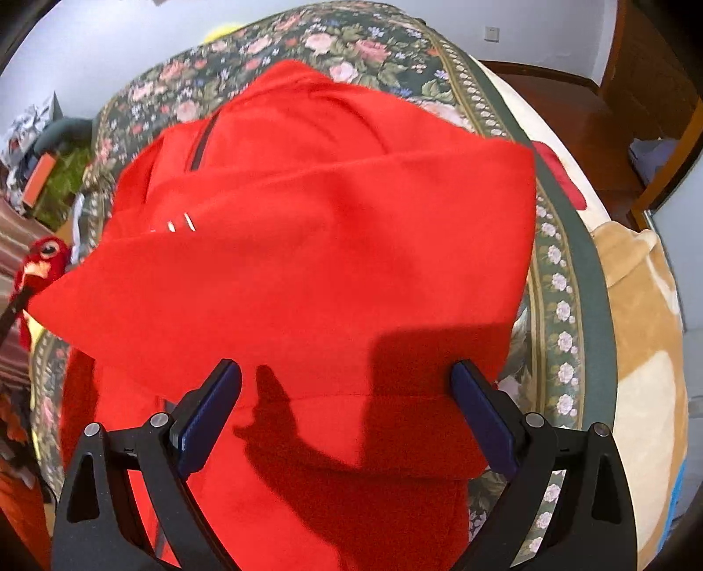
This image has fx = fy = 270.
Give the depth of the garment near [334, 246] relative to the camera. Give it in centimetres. It's about 12.8 centimetres away.
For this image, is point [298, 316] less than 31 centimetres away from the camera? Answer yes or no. Yes.
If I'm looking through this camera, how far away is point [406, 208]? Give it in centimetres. It's roughly 12.4 centimetres from the lens.
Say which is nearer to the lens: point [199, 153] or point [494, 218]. Point [494, 218] is the nearer one.
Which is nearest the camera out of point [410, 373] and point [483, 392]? point [483, 392]
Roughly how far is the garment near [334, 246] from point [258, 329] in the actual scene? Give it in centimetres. Looks like 5.5 centimetres.
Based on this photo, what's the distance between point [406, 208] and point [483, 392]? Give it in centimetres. Approximately 8.9 centimetres.
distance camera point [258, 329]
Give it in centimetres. Depth: 12.7 centimetres.
